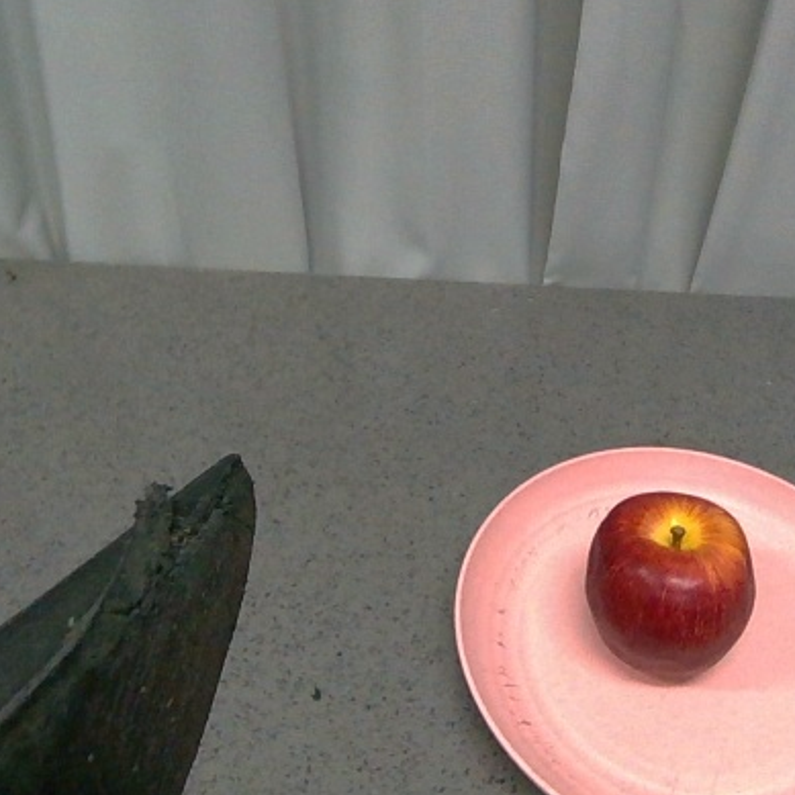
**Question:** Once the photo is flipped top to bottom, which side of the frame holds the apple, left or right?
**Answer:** right

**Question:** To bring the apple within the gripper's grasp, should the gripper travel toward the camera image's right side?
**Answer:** yes

